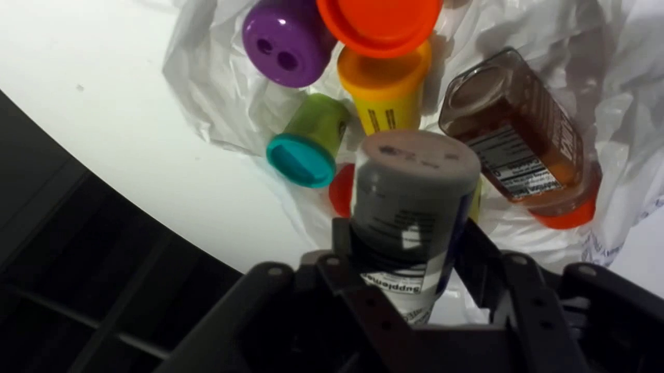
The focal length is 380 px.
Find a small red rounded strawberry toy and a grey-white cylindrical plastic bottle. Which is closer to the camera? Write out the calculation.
Small red rounded strawberry toy: at (341, 189), depth ≈ 31.1 cm
Grey-white cylindrical plastic bottle: at (415, 206), depth ≈ 13.0 cm
Comparison: 13.0 < 31.1
Closer to the camera: grey-white cylindrical plastic bottle
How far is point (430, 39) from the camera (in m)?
0.213
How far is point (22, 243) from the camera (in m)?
1.673
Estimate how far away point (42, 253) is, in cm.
174.4
